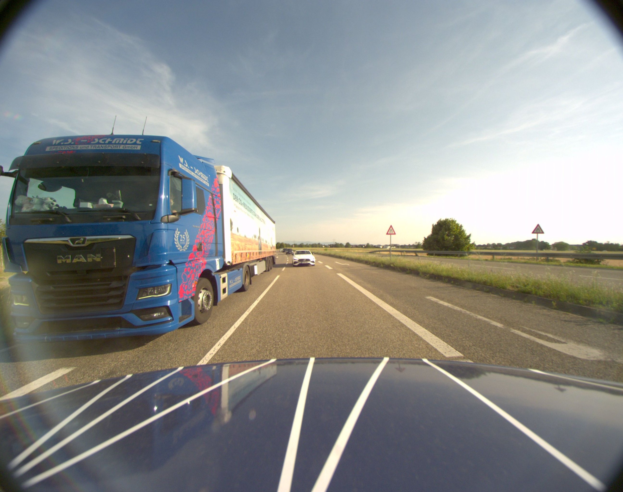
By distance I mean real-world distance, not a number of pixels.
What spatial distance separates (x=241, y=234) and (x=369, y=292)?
4998 mm

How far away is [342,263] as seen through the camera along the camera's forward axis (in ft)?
70.8

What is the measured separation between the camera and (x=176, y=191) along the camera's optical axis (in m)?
3.64

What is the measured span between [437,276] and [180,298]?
32.2ft

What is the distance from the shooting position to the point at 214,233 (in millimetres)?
5553

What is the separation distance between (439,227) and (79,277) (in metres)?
35.1

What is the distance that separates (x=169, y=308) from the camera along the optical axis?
3.54 metres

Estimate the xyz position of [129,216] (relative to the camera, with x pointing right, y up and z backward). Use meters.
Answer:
(-2.76, 0.48, -3.30)

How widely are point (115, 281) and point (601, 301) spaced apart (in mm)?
9425

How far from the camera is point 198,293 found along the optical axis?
4645 mm

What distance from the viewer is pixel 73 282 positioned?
3.16 metres

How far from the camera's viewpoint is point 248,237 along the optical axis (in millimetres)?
8744

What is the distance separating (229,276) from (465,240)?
32203 mm

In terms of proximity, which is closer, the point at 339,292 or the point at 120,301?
the point at 120,301

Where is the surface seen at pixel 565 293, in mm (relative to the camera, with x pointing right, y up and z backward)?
(6091, -1093, -5267)

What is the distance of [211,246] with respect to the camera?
5.25 meters

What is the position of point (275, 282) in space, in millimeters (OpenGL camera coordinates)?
(-1846, -1699, -10846)

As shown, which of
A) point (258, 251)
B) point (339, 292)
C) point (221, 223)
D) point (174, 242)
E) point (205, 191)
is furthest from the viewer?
point (258, 251)

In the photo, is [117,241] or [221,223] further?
[221,223]

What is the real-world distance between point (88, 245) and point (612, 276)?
56.7ft

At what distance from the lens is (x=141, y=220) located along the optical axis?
3377mm

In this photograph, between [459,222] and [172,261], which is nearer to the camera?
[172,261]

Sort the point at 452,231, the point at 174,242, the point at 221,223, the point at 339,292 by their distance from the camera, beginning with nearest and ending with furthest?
the point at 174,242 → the point at 221,223 → the point at 339,292 → the point at 452,231
